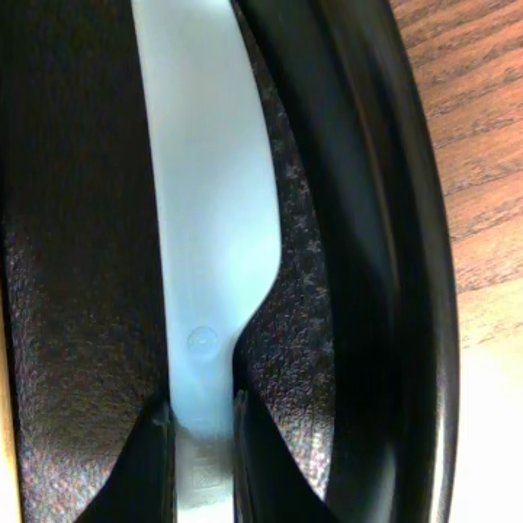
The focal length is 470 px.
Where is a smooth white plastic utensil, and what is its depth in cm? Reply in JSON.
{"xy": [208, 135], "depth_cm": 8.3}
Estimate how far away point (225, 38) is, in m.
0.081
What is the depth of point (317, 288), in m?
0.088
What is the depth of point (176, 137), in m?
0.083
